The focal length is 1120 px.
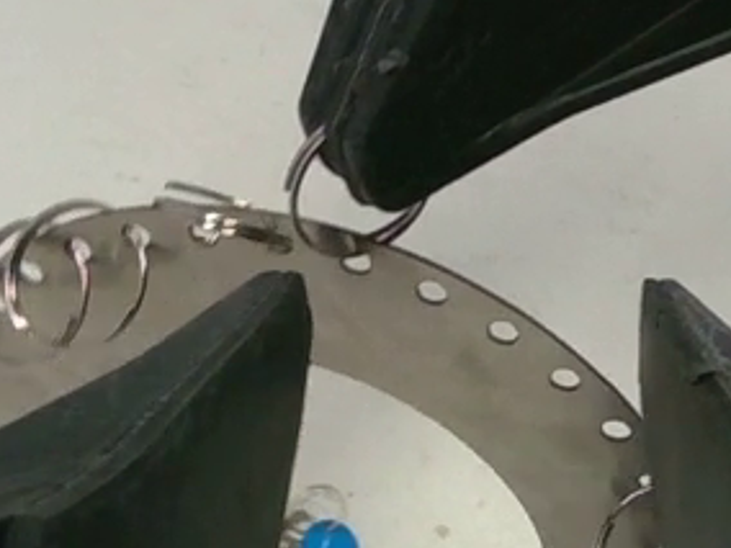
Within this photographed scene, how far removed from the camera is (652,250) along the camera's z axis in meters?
0.56

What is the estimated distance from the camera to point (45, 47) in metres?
0.64

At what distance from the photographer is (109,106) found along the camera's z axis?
0.61 m

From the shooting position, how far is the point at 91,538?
3.00 inches

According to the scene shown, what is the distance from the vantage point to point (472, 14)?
131mm

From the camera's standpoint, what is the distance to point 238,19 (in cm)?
67.0

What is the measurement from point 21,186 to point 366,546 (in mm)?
253

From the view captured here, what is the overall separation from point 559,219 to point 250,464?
476 mm

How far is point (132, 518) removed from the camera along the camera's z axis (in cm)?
8.2

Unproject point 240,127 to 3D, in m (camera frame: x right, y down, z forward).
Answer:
(-0.065, -0.080, 0.609)

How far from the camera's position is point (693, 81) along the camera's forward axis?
66.4 centimetres

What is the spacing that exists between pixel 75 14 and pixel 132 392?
0.60 meters

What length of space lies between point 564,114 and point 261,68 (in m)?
0.51

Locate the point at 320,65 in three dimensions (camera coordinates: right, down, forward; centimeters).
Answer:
(-0.6, -2.7, 14.5)

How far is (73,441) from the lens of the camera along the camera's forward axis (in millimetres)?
92

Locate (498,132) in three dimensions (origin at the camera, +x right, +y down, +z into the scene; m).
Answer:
(0.017, -0.018, 0.141)
